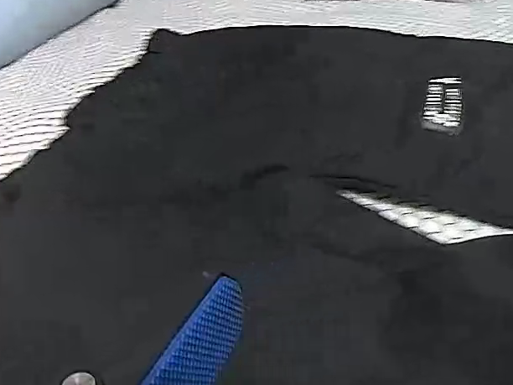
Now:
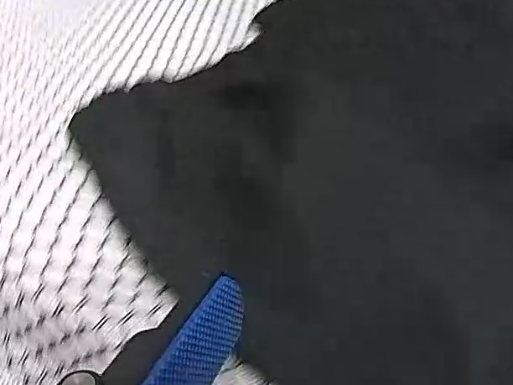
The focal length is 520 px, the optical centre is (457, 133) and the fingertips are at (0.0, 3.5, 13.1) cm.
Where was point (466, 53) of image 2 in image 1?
[261, 103]
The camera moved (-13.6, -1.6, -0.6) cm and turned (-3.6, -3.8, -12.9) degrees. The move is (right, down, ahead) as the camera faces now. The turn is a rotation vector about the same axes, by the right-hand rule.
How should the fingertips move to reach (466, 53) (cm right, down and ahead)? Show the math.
In image 1: (261, 103)
Lens distortion: too large to triangulate
Depth ≈ 36.1 cm
Right of the camera = (x - centre x) × depth / focal length = (466 - 457) × 36.1 / 520 = 0.6 cm
Down from the camera = (y - centre y) × depth / focal length = (53 - 133) × 36.1 / 520 = -5.6 cm
From the fingertips = (right, down, depth) - fingertips = (0.6, -5.6, 36.1) - (0.0, 3.5, 13.1) = (0.6, -9.1, 23.0) cm
If I closed now, would that point be between the fingertips? no
